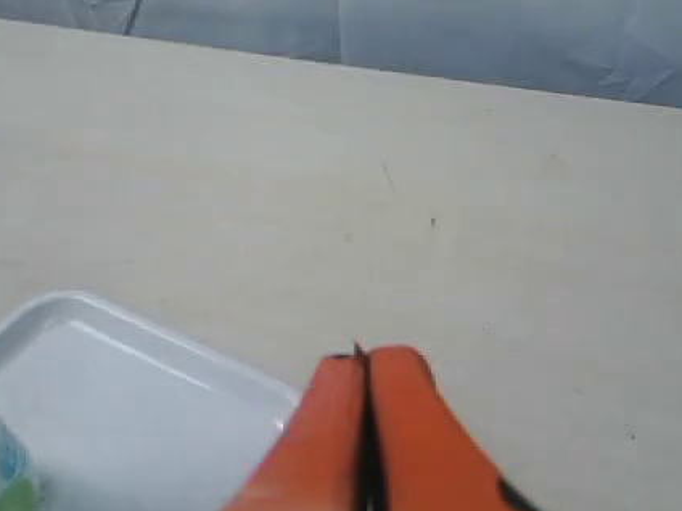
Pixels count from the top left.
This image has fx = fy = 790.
Can you tell how far the tray at pixel <124, 392> is from the camera (metres)? Use a full sentence.
Answer:
The tray at pixel <124, 392> appears at a camera distance of 0.440 m.
What's farther from the viewpoint: the spot at <645, 291> or the spot at <425, 76>? Use a full sentence.
Answer:
Checking the spot at <645, 291> against the spot at <425, 76>, the farther from the camera turns out to be the spot at <425, 76>.
Where along the depth axis is the spot at <499, 20>, counting from the camera (metres)? Use a full sentence.
Answer:
Looking through the camera, the spot at <499, 20> is about 0.678 m away.
In this picture, how far from the camera is the spot at <341, 431> (metres)? Use a full sentence.
Answer:
The spot at <341, 431> has a depth from the camera of 0.093 m.
The spot at <536, 341> or the spot at <335, 12>, farther from camera? Use a full sentence.
Answer:
Measured from the camera, the farther of the spot at <536, 341> and the spot at <335, 12> is the spot at <335, 12>.
